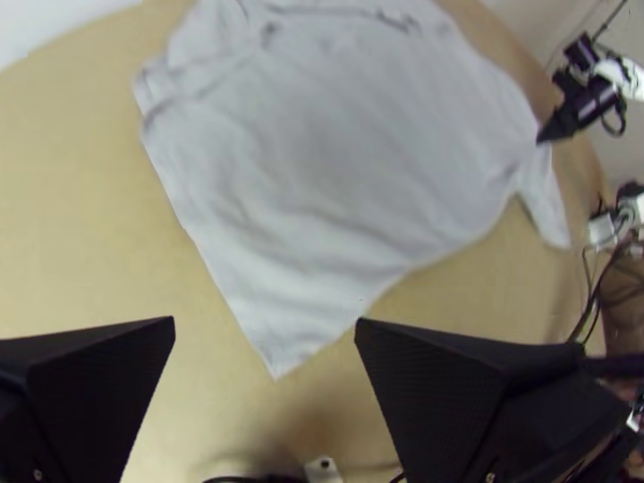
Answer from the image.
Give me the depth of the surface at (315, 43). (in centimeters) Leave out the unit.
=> 36.0
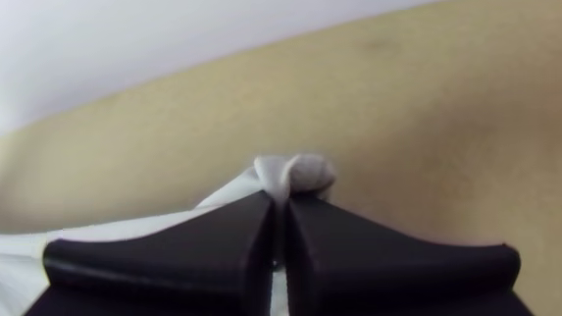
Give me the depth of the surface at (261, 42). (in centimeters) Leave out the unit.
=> 32.8
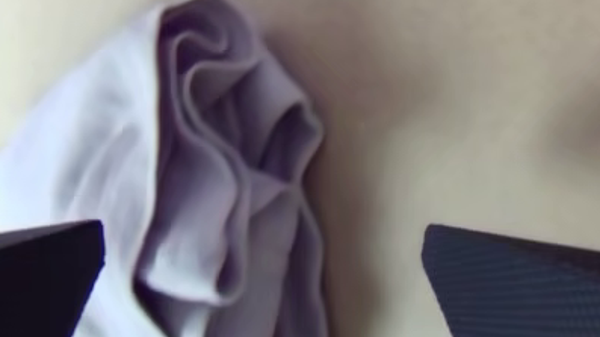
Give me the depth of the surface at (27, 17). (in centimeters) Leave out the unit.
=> 34.6
